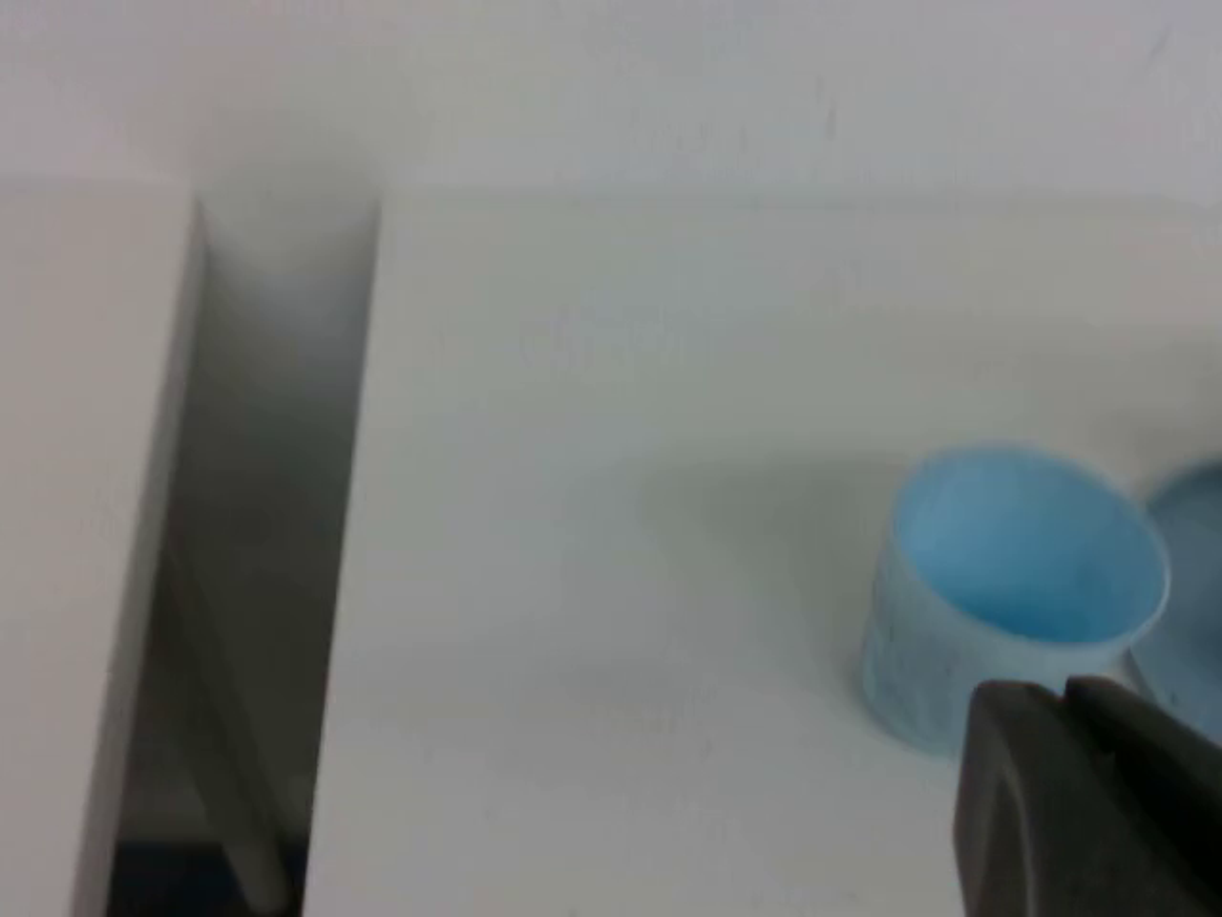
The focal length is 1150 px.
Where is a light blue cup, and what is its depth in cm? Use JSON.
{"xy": [1012, 612], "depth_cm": 38.6}
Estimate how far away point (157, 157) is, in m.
0.567
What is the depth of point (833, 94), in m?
0.566
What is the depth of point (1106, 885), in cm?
7.6
